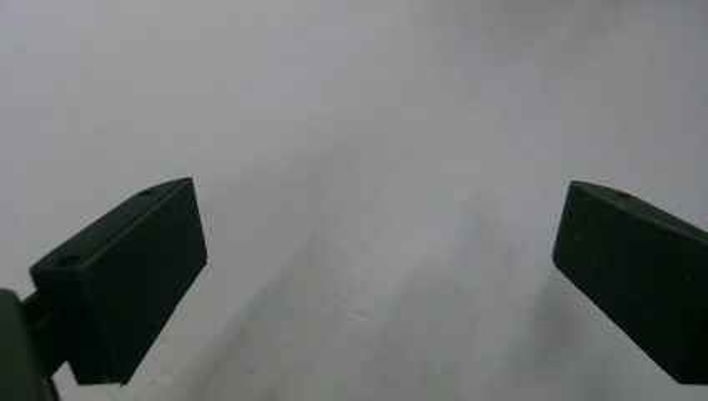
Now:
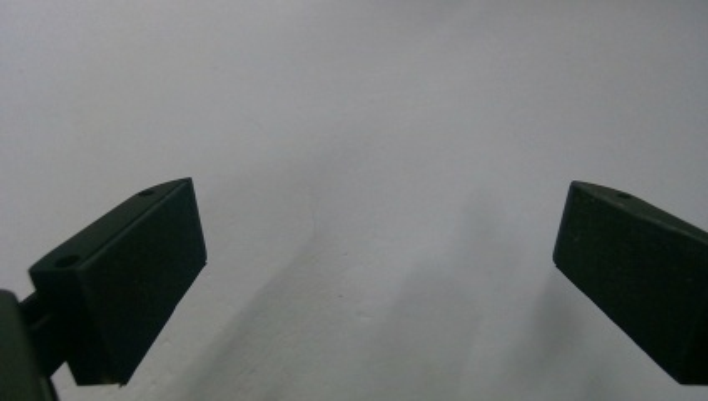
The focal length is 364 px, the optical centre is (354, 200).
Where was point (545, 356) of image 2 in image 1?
[544, 356]
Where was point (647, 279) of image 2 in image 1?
[645, 278]
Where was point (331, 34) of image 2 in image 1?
[330, 33]
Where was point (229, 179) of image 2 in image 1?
[228, 179]
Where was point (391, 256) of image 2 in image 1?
[389, 255]
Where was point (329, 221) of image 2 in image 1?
[328, 220]
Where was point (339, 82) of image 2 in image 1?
[338, 82]
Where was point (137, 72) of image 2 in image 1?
[137, 73]
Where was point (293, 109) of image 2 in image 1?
[291, 109]
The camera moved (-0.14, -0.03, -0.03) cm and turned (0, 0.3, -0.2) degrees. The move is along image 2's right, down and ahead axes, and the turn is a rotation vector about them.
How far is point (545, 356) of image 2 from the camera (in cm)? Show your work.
Same point in image 1: (544, 356)
Lens distortion: small
With the camera's turn undone = (544, 356) rotated by (0, -0.3, 0.2) degrees = (541, 356)
Shift in x = 541 − 545 = -4 px, too small to triangulate
Depth by eye ≈ 10.8 cm
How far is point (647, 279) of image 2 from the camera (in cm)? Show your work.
Same point in image 1: (645, 278)
Lens distortion: small
With the camera's turn undone = (645, 278) rotated by (0, -0.3, 0.2) degrees = (642, 279)
Shift in x = 642 − 647 = -5 px, too small to triangulate
Depth by eye ≈ 6.8 cm
